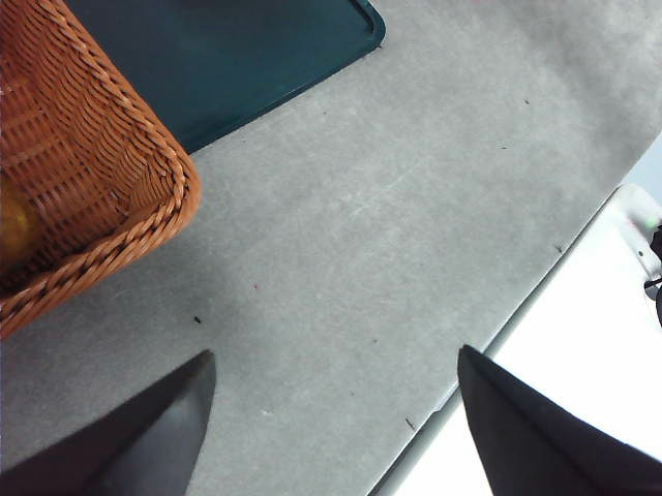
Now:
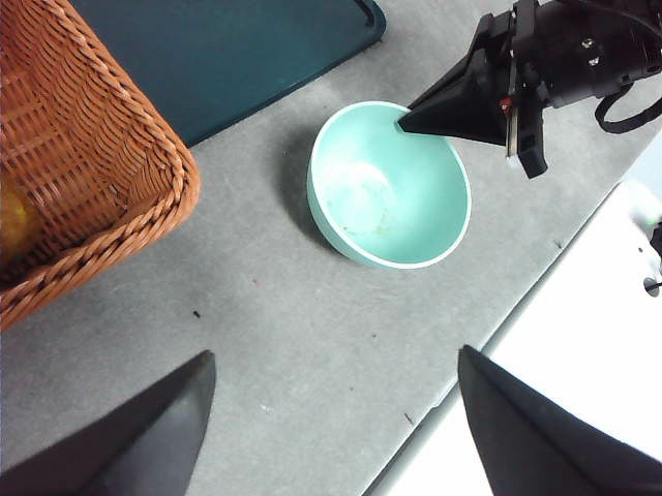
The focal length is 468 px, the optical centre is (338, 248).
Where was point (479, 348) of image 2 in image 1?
[480, 351]
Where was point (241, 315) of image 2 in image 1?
[242, 321]
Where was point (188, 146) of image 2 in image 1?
[189, 152]
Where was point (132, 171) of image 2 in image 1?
[133, 177]
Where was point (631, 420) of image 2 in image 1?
[633, 424]
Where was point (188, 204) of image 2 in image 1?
[189, 210]
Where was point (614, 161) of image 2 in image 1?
[614, 165]
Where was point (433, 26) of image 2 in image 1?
[433, 32]
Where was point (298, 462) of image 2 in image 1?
[299, 468]
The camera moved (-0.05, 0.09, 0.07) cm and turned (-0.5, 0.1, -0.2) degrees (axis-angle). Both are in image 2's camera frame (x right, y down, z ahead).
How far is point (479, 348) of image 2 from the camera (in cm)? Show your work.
Match in image 1: (480, 351)
Lens distortion: small
Without the rotation = (480, 351) rotated by (0.5, -0.1, 0.2) degrees = (478, 347)
Parallax in x = 478 − 479 = -1 px, too small to triangulate
Depth ≈ 36.2 cm
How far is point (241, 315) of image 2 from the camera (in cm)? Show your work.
Match in image 1: (242, 321)
Lens distortion: small
Without the rotation = (242, 321) rotated by (0.5, -0.1, 0.2) degrees = (241, 317)
Parallax in y = 317 − 315 = 2 px, too small to triangulate
Depth ≈ 30.6 cm
